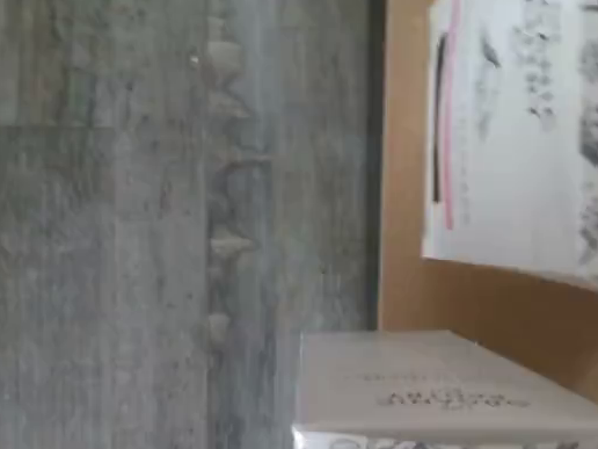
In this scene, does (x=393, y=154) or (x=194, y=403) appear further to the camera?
(x=194, y=403)

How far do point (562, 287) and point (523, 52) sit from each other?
17.9 cm

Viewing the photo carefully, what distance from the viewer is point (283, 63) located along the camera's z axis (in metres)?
0.41

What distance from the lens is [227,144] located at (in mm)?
410

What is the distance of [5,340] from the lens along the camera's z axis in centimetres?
40.2

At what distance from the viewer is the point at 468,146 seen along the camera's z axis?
0.824 ft

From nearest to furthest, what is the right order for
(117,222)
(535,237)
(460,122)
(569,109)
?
(569,109) → (535,237) → (460,122) → (117,222)

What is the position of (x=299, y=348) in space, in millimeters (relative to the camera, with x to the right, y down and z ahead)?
(0, 73, 410)

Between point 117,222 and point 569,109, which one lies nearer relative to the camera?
point 569,109

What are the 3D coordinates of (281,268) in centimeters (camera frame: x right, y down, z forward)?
(-1.1, 2.6, 41.0)

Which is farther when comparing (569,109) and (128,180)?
(128,180)

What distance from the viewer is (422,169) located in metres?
0.34

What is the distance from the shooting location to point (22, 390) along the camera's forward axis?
0.40m

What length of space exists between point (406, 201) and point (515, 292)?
6.9 cm

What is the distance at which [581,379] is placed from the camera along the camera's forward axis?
342 millimetres

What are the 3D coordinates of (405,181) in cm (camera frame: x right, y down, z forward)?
(5.2, -2.1, 34.2)

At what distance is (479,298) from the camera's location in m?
0.34

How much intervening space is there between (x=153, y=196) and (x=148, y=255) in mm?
35

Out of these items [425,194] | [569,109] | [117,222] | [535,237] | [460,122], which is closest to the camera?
[569,109]

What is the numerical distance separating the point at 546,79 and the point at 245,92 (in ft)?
0.83

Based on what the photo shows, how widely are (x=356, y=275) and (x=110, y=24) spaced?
0.20 m

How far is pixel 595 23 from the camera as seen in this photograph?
16.1 centimetres

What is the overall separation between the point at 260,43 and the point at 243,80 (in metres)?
0.02
